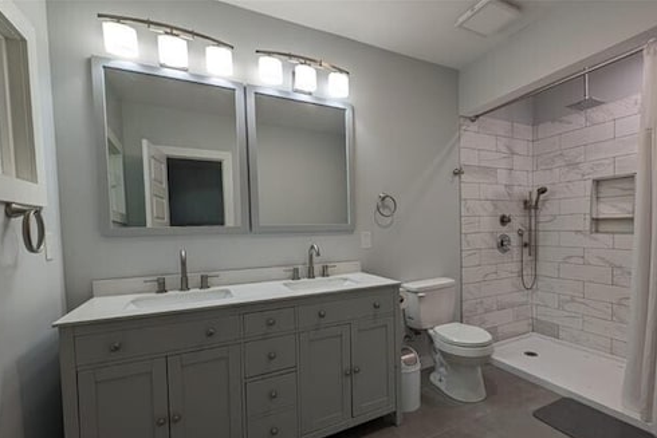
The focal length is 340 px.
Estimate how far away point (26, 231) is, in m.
1.261
